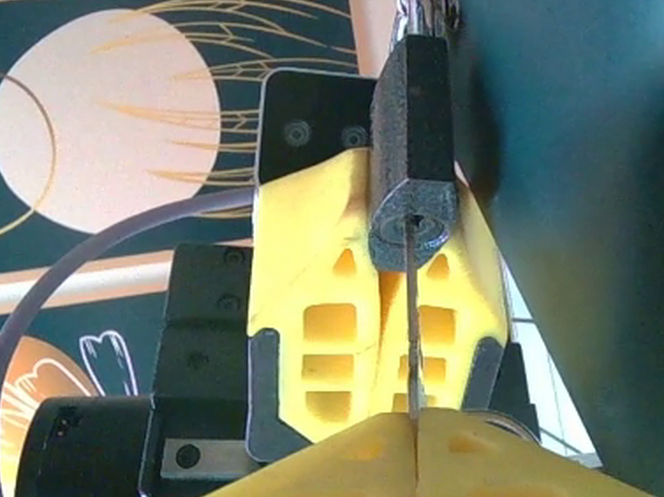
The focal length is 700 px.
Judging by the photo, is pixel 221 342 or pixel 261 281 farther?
pixel 221 342

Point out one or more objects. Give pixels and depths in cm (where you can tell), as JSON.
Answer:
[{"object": "key", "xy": [411, 328]}, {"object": "padlock", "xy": [414, 143], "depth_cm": 12.2}]

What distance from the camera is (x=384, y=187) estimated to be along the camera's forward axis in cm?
12.4

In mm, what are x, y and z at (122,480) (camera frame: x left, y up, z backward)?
(66, -73, -235)

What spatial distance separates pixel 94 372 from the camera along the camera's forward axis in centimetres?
76.5

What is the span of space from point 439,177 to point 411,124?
0.042ft

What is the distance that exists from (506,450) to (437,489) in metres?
0.011

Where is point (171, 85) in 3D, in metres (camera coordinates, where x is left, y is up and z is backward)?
(0.178, 0.183, -0.787)

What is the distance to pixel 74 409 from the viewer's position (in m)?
0.251

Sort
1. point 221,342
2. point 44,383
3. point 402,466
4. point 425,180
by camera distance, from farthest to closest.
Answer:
point 44,383 > point 221,342 > point 425,180 > point 402,466

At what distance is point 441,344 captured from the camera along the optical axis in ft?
0.453

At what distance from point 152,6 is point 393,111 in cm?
73.9

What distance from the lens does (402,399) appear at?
0.145m

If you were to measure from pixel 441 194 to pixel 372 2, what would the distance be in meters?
0.721

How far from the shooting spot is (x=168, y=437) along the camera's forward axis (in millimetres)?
187

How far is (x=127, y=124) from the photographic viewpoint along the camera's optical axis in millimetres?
785

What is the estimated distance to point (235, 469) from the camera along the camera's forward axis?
0.598ft

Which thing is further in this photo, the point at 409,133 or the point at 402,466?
the point at 409,133
